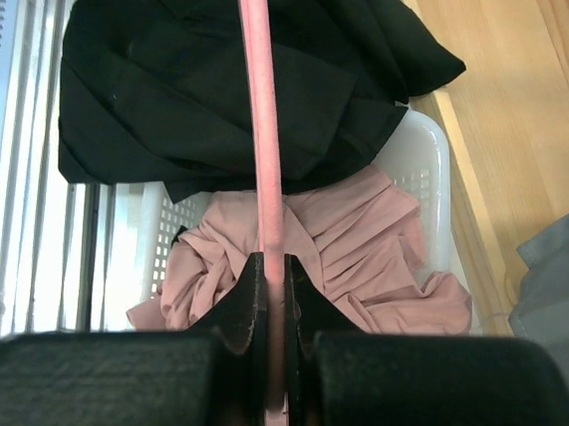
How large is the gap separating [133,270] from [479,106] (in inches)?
17.45

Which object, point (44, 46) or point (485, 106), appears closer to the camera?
point (44, 46)

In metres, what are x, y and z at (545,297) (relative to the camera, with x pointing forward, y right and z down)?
(0.220, 0.148, 0.048)

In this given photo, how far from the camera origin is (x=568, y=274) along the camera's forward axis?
223 millimetres

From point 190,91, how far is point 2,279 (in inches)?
10.86

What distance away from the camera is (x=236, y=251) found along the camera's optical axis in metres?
0.305

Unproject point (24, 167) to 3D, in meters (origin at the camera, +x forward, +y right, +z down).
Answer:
(0.407, -0.276, -0.048)

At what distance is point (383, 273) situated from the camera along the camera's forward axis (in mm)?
331

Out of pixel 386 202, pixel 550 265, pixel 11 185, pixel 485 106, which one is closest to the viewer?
pixel 550 265

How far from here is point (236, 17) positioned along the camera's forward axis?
1.267 ft

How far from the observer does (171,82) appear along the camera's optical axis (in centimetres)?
32.5

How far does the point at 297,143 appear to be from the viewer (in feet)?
0.969

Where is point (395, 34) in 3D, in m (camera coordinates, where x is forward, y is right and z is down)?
(0.408, 0.116, -0.188)

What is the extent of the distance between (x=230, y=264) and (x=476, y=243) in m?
0.274

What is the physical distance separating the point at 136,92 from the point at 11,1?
10.10 inches

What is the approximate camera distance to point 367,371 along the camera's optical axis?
0.032m

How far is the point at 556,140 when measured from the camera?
0.493 m

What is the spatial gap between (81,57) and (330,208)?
0.272m

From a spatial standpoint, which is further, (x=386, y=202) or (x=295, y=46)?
(x=295, y=46)

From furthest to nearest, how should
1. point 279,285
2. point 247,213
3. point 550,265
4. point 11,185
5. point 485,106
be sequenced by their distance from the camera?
point 485,106 > point 11,185 > point 247,213 > point 550,265 > point 279,285

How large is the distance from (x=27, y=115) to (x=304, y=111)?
0.315m

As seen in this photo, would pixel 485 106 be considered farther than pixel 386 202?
Yes

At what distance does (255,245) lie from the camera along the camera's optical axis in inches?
12.31
